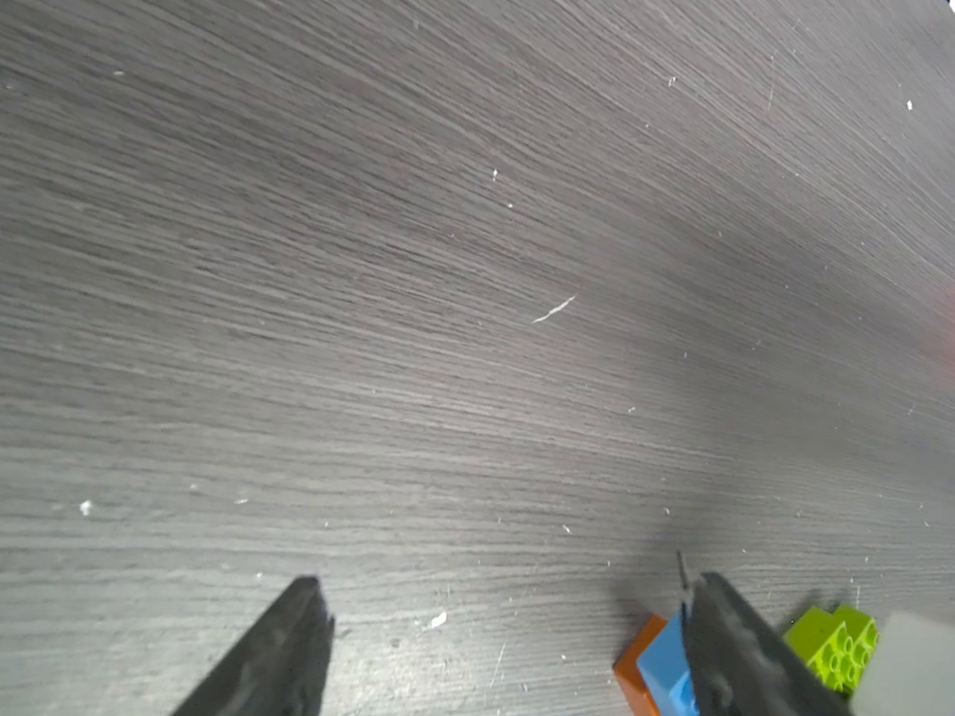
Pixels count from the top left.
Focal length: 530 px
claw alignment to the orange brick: right 5.7 centimeters, then down 15.0 centimeters
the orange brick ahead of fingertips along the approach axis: 7.7 centimeters
